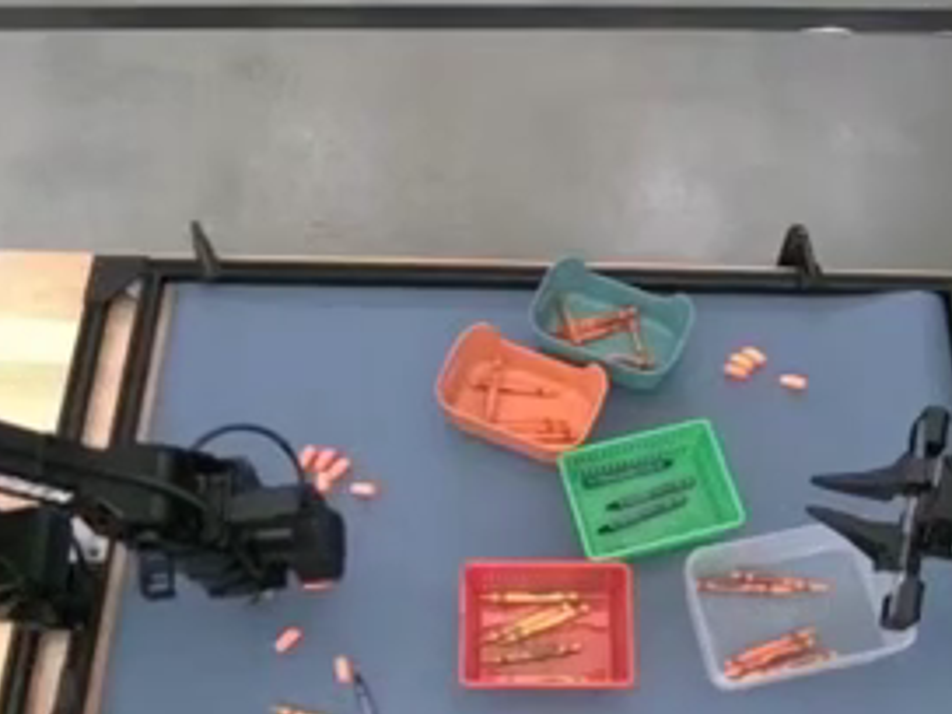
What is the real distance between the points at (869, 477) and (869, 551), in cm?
6.2
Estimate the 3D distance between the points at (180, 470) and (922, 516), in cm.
57.9
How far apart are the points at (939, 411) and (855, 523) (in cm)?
11.5
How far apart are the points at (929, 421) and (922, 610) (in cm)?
15.6
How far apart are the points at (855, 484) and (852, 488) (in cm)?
0.9
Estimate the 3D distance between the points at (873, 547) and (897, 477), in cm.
6.3
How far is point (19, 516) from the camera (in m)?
0.909
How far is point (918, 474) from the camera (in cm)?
90.2
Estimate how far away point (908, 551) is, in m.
0.893
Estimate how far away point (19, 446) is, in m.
0.753
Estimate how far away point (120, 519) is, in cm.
80.1
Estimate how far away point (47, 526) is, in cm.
92.2
